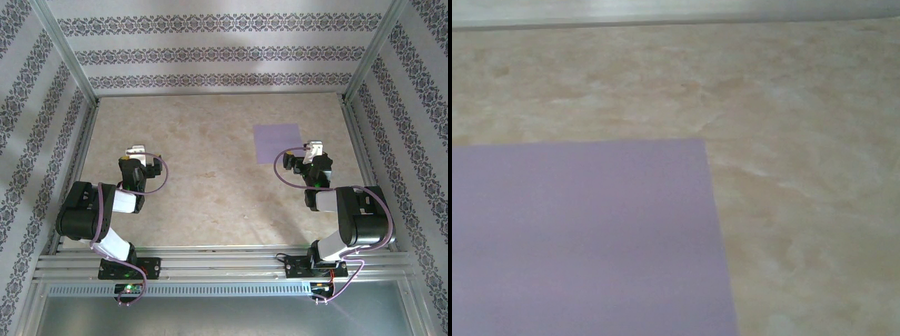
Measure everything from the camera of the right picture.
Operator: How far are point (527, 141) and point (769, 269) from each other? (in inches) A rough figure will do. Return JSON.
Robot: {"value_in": 7}
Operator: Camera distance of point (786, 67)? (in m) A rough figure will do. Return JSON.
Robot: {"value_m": 0.38}
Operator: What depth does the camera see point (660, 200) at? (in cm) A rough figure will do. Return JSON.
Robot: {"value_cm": 25}
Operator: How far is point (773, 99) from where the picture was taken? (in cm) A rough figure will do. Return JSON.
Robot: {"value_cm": 34}
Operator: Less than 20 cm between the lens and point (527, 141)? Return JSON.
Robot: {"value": false}
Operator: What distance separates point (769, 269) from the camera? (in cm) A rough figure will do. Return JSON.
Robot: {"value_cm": 22}
